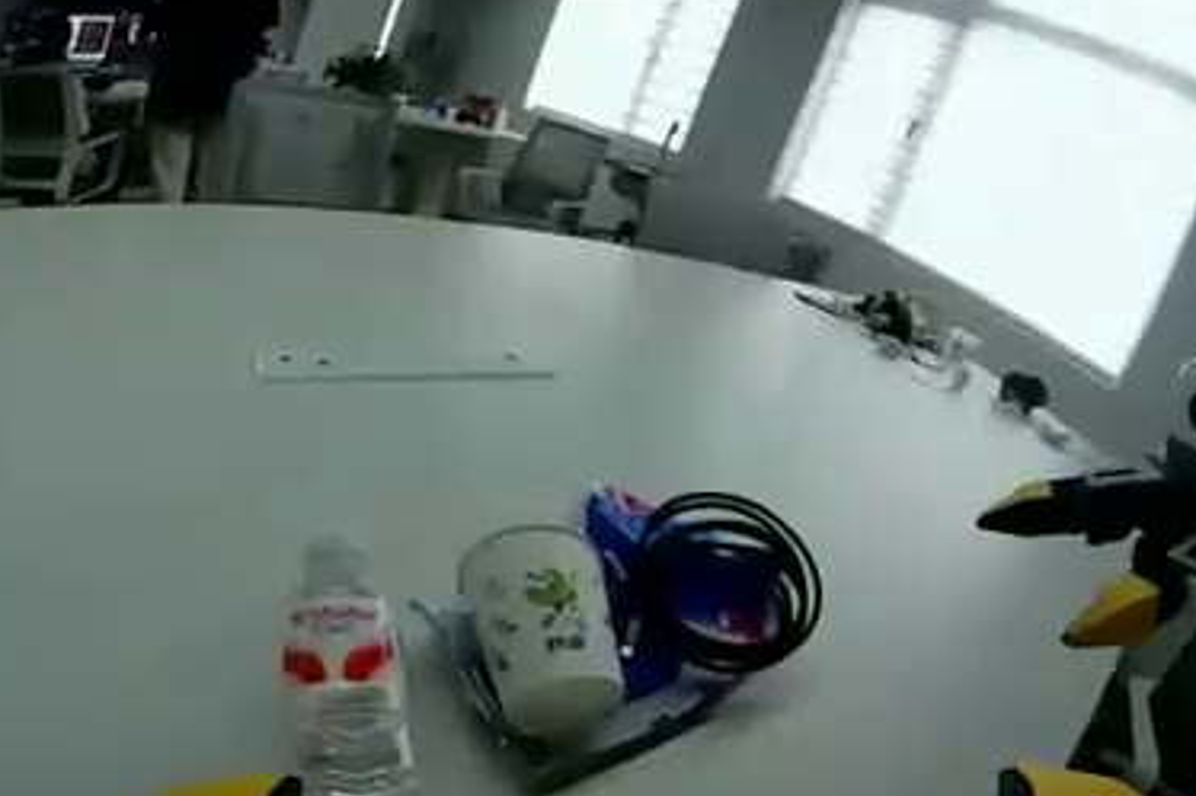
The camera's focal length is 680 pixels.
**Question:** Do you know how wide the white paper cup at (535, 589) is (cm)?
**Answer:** About 5.5 centimeters across.

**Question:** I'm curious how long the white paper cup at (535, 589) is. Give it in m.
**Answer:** Probably 0.098 meters.

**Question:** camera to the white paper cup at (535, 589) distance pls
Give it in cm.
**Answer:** The camera is 28.3 centimeters from the white paper cup at (535, 589).

